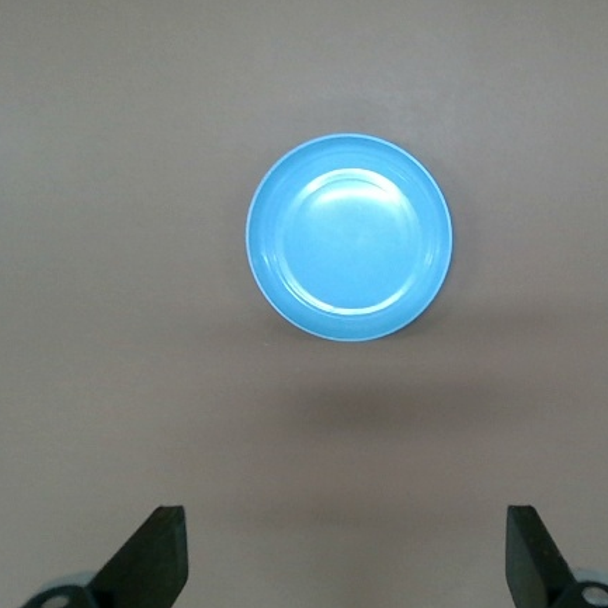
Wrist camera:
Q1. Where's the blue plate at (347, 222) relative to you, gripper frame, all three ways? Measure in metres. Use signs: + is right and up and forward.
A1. [-0.024, 0.117, 0.379]

